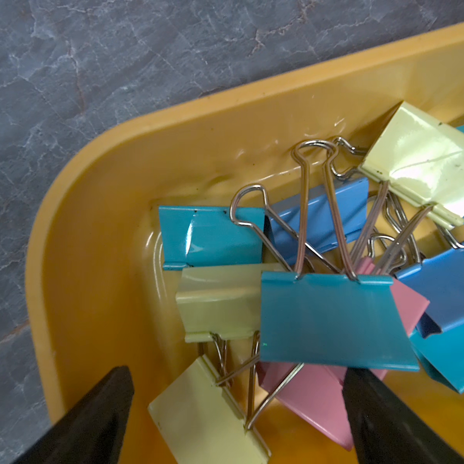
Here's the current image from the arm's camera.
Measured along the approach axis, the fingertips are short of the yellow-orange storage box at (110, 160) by 1in.
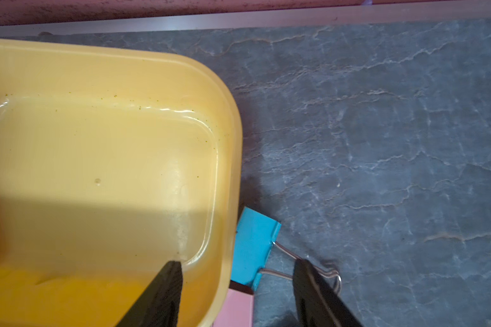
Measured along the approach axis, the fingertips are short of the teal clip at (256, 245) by 2in.
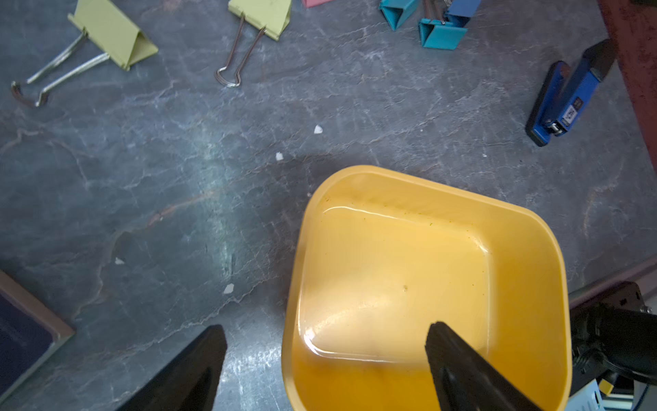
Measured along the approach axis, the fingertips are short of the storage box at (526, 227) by 5in.
